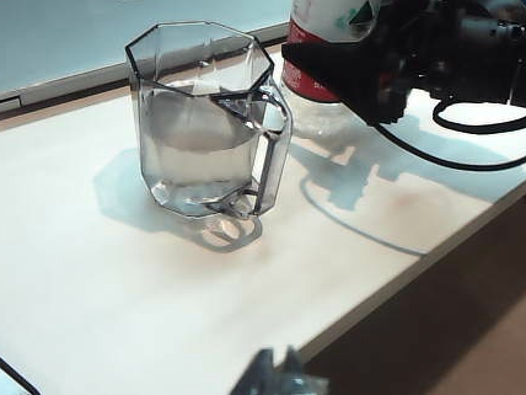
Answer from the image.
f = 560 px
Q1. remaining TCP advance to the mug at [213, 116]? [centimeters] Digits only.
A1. 20.5

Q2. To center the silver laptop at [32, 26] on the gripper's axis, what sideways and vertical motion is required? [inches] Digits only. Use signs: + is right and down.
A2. (-9.3, 2.2)

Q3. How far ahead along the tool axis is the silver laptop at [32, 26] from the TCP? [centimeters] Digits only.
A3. 37.8

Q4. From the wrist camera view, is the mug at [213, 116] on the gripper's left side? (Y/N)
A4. Y

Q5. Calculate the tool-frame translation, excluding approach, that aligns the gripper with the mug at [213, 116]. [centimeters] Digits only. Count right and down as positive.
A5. (-5.6, 5.1)

